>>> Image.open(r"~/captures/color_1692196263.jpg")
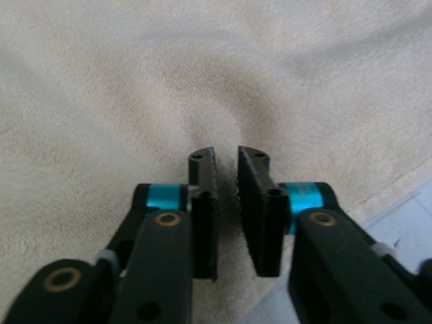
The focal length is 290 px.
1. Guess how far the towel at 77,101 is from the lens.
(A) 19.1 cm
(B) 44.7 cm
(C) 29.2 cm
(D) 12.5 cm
D
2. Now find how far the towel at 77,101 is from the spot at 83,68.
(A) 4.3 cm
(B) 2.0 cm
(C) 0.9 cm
B
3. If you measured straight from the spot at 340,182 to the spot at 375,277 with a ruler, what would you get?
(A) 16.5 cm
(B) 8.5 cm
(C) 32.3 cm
B
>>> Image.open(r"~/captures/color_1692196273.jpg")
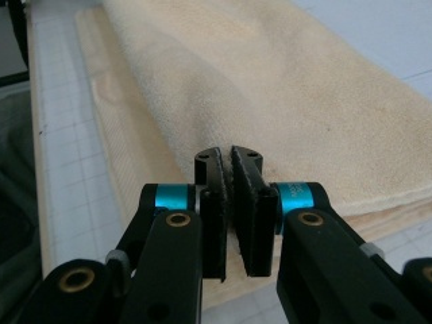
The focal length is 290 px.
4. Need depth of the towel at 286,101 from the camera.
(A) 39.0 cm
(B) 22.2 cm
B
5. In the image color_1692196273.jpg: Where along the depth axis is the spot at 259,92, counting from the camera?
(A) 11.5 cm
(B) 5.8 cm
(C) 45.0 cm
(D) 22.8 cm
D
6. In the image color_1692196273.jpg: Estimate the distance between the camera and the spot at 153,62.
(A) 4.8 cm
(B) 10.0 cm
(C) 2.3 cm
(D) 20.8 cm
D
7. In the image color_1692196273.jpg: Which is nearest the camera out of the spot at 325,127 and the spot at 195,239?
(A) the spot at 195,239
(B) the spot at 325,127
A
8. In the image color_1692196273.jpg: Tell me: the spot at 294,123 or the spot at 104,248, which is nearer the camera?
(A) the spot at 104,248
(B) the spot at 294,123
A
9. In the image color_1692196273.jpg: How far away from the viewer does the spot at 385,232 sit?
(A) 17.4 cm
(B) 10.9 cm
A
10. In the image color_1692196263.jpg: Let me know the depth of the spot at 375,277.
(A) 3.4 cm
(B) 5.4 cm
B
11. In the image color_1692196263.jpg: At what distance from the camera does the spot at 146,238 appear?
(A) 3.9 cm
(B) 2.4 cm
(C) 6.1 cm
C
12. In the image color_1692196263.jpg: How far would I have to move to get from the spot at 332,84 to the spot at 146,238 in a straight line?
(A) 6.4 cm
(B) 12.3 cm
B
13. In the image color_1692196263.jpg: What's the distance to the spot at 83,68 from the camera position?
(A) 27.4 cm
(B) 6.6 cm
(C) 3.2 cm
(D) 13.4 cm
D
